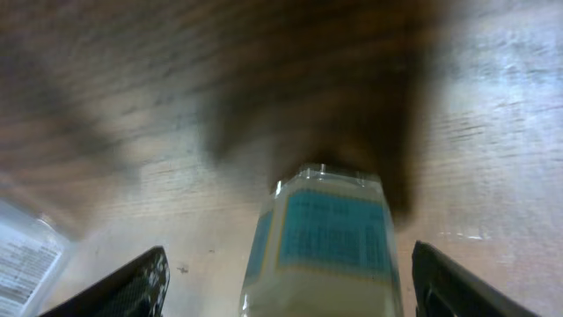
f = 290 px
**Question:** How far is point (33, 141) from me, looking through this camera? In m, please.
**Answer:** 0.10 m

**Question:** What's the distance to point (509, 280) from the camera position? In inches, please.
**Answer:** 5 in

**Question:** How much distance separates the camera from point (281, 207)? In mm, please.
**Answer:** 82 mm

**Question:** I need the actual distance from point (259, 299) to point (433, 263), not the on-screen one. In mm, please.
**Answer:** 52 mm

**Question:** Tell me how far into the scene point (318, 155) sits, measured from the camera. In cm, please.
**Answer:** 8 cm

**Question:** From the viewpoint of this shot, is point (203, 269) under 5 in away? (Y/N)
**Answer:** N

